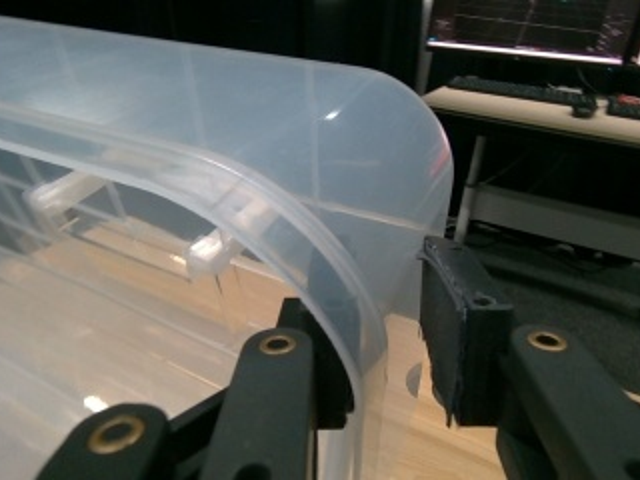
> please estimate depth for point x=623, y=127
1.00 metres.
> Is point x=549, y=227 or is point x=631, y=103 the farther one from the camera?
Point x=549, y=227.
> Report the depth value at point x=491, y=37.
1.30 metres.
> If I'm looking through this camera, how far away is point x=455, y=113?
1.05 metres.
